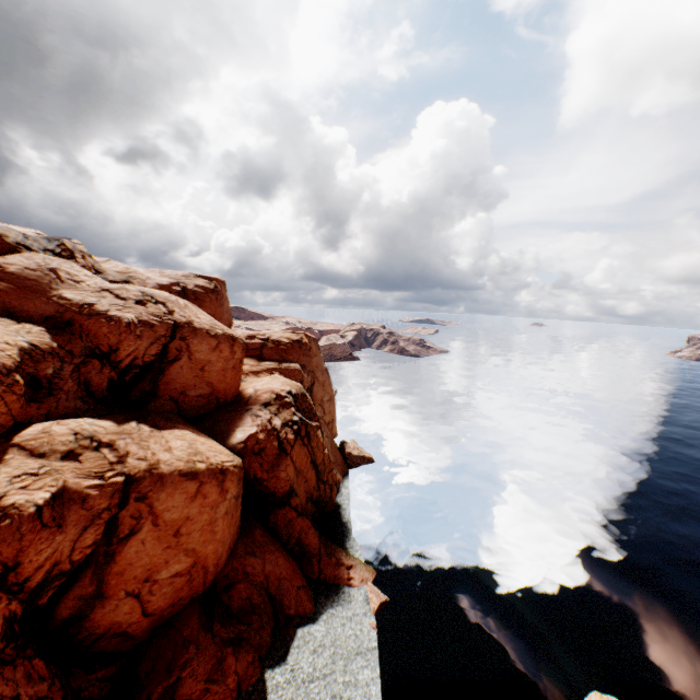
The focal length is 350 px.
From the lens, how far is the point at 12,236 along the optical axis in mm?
30172

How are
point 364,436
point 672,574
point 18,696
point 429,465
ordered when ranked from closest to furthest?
point 18,696 < point 672,574 < point 429,465 < point 364,436

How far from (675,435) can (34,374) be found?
10246 cm

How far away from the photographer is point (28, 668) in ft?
56.7

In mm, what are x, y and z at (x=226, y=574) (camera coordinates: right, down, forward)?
(-9152, 16717, 26031)

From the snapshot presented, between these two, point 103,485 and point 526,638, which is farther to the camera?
point 526,638

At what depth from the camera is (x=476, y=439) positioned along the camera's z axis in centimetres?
6712

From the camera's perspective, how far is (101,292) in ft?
102

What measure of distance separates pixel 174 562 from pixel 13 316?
71.0 feet

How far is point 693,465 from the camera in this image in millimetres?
59562

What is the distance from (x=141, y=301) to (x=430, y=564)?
126 feet

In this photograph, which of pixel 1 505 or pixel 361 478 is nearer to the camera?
pixel 1 505

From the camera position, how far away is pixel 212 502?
25516 millimetres

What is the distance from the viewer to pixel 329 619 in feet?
91.6

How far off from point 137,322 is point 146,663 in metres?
24.3

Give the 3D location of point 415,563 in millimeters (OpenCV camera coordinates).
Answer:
(6618, 21746, 35594)

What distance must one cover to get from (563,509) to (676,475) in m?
26.3

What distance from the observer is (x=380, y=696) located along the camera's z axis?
23781 millimetres

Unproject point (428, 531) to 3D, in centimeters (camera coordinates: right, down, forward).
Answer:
(908, 2101, 4062)

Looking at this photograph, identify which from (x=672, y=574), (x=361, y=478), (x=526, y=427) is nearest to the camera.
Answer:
(x=672, y=574)

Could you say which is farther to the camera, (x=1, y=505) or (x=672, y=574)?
(x=672, y=574)

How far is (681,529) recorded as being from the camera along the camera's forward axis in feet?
139

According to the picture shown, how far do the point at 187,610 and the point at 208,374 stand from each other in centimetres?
1974
